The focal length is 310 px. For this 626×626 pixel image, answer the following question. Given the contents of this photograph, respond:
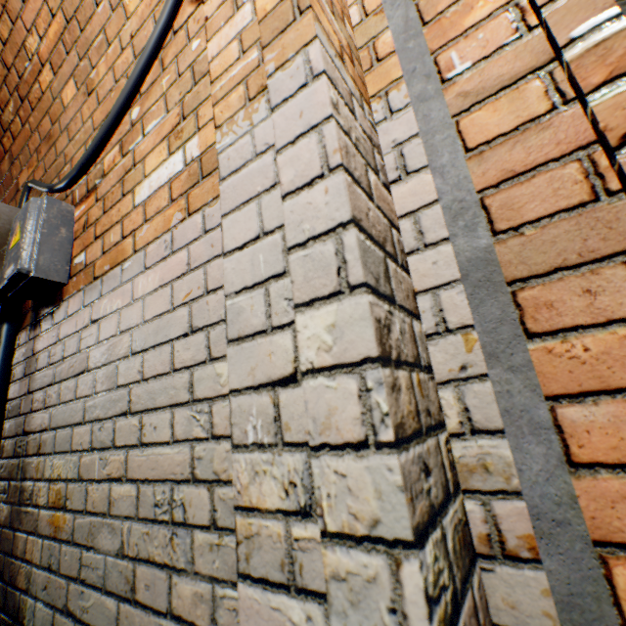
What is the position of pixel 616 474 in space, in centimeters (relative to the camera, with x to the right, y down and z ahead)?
(42, 23, 44)

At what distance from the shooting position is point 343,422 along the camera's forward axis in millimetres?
383

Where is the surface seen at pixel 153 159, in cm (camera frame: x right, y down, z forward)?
(-58, -56, 114)

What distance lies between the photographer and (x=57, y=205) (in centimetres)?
145

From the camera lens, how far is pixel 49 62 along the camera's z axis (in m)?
1.62

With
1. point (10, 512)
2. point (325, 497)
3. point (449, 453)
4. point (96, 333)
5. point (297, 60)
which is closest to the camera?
point (325, 497)

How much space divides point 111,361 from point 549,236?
1.27 metres

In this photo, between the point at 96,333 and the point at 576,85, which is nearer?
the point at 576,85

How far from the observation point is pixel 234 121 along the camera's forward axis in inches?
28.8

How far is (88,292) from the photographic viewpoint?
130 centimetres

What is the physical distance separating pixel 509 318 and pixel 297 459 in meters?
0.40

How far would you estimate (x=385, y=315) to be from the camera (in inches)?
17.3

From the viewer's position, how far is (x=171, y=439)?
0.83m

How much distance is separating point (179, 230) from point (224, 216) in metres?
0.37

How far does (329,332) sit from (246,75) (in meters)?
0.68

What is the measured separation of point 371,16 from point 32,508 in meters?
2.06

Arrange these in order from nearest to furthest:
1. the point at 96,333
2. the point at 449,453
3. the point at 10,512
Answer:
the point at 449,453 → the point at 96,333 → the point at 10,512

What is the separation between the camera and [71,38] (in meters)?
1.51

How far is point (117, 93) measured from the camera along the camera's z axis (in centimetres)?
135

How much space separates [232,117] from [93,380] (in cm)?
102

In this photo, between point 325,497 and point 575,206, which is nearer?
point 325,497

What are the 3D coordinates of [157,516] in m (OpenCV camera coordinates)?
(-0.40, 0.52, 0.80)

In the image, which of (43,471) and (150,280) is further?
(43,471)
